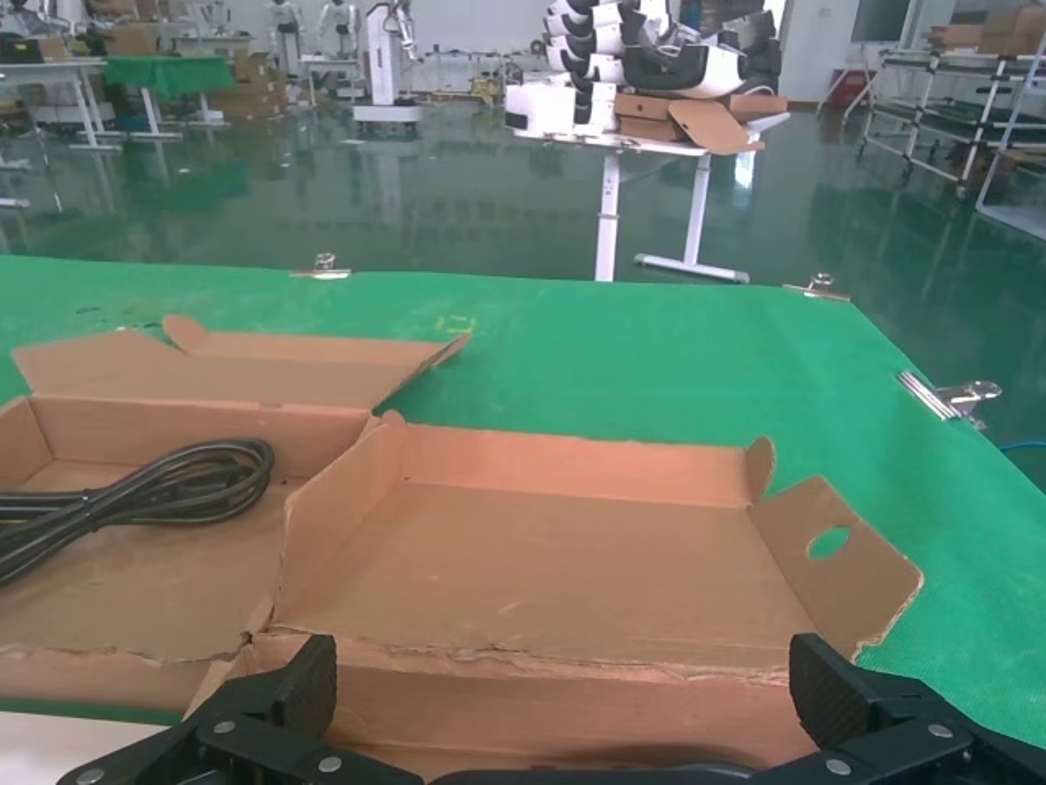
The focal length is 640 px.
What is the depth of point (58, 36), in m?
3.991
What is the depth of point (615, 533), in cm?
36.4
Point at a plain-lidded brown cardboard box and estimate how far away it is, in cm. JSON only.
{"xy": [528, 596], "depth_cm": 30.2}
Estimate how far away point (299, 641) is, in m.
0.255
